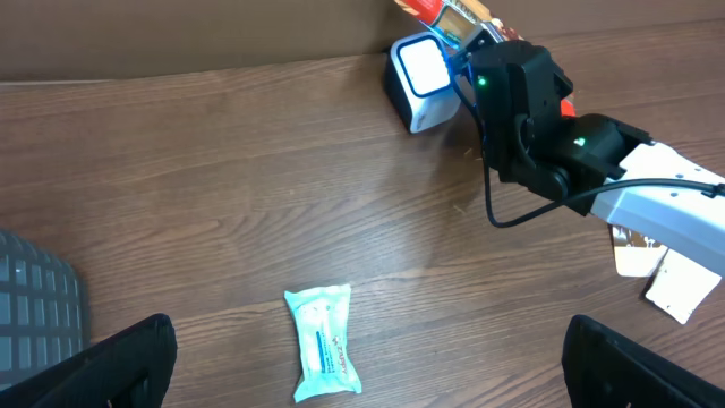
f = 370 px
farthest of the spot at pixel (662, 160) and the scanner at (421, 78):
The scanner at (421, 78)
which farther the spot at pixel (162, 308) vs the spot at pixel (487, 49):
The spot at pixel (162, 308)
the scanner at (421, 78) distance from the spot at pixel (162, 308):
476 millimeters
line length the spot at pixel (487, 49) to the spot at pixel (155, 302):
492 millimeters
the spot at pixel (352, 363) z-depth:
472 millimeters
the spot at pixel (650, 231) distance from viewpoint:
305 millimeters
